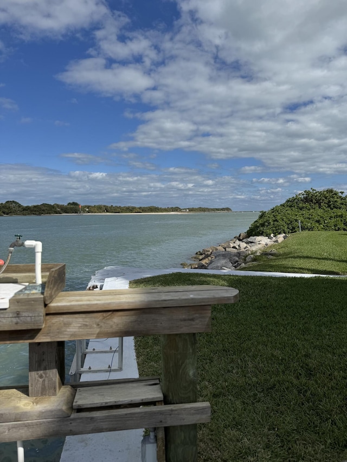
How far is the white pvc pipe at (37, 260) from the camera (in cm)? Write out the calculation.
Edge pixels: (36, 240), (36, 284)
Actual span ~ 21.9 cm
Span in the image = 284 - 240 = 44 px
Focal length ~ 360 px
Depth = focal length * actual span / span in the image = 360 * 21.9 / 44 = 179.2 cm
